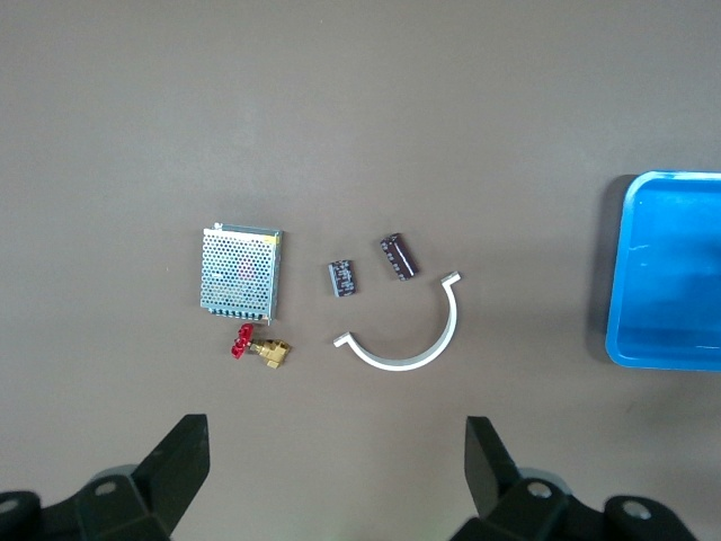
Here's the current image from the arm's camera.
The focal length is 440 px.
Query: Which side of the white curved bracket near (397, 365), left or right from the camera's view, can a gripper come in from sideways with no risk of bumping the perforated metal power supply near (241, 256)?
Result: right
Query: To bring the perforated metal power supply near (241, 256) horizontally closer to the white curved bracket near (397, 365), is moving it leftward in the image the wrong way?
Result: yes
